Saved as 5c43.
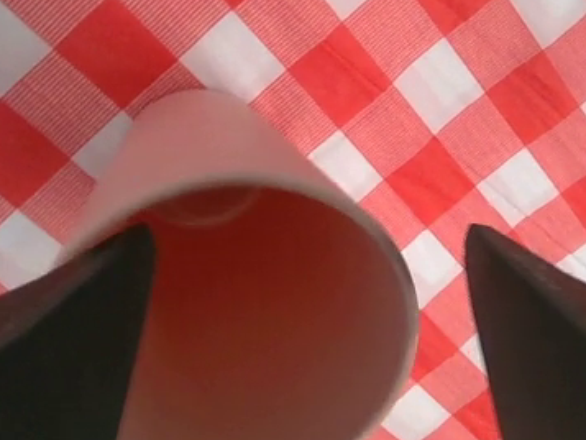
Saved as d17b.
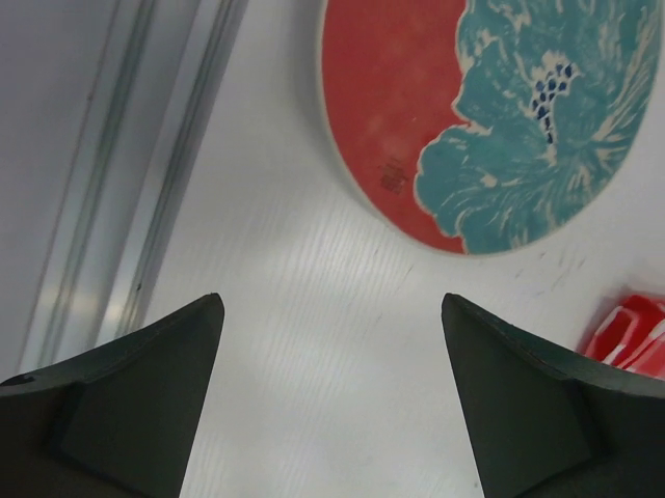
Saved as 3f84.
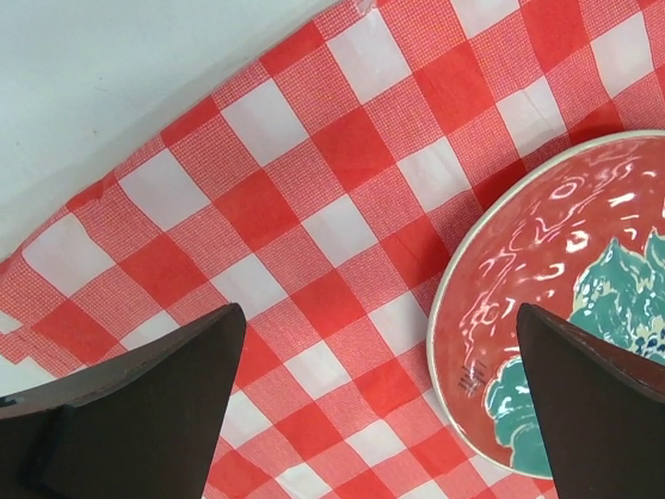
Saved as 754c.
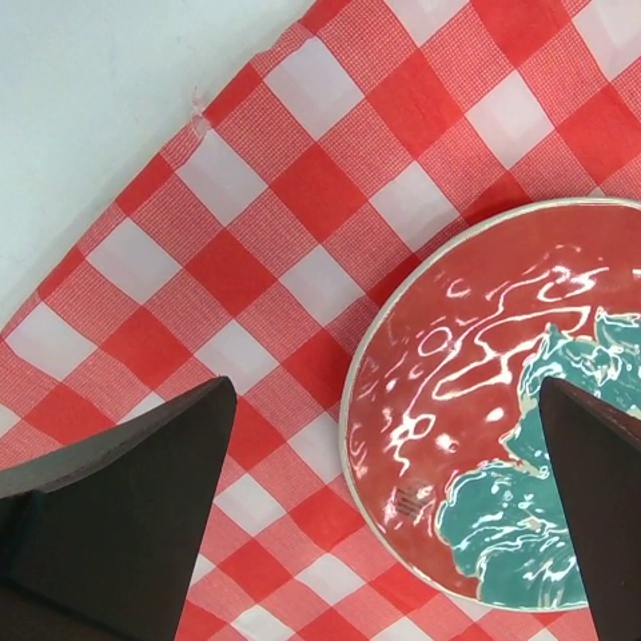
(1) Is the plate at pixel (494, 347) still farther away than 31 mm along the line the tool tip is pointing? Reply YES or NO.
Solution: YES
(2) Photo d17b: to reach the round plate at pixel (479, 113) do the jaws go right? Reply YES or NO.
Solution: YES
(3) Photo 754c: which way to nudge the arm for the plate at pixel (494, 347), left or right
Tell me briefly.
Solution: Right.
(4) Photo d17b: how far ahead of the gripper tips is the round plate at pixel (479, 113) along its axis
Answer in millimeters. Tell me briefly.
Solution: Estimated 135 mm.
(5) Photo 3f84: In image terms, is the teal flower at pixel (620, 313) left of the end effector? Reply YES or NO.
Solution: NO
